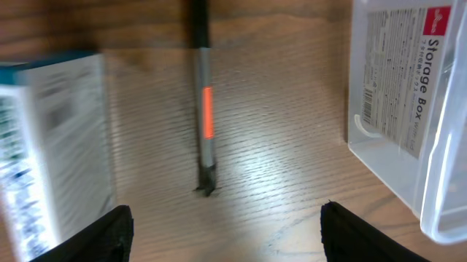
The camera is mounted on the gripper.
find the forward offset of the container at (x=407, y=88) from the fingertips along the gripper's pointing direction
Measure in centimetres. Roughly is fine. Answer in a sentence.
The remaining forward travel before the fingers are even with the container at (x=407, y=88) is 6 cm.
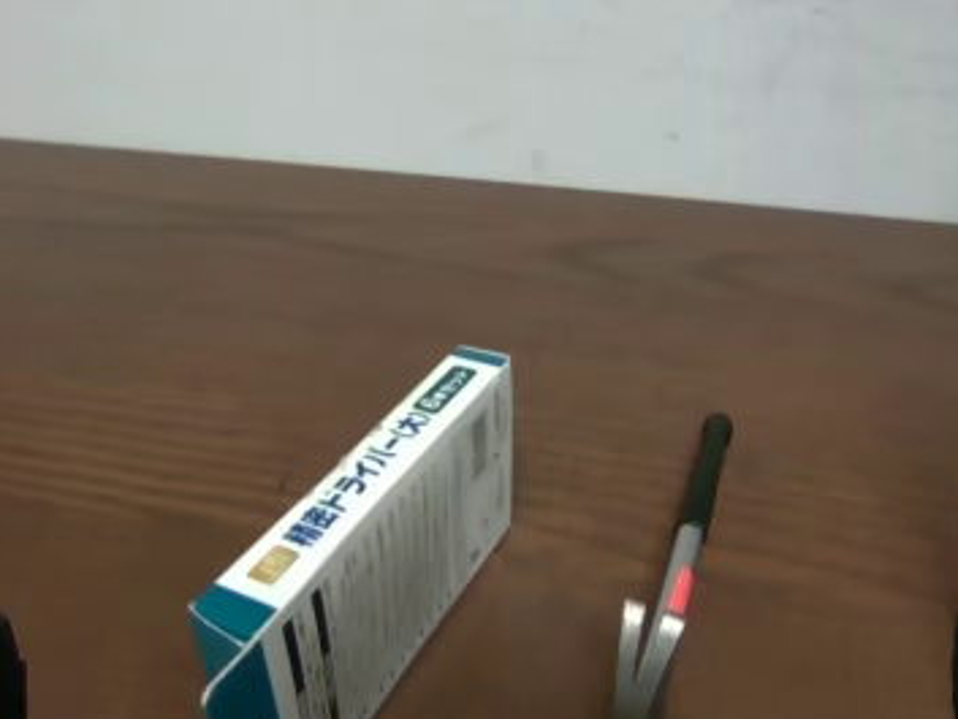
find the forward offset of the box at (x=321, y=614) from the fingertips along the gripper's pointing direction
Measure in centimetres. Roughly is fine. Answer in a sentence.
The remaining forward travel before the fingers are even with the box at (x=321, y=614) is 10 cm.
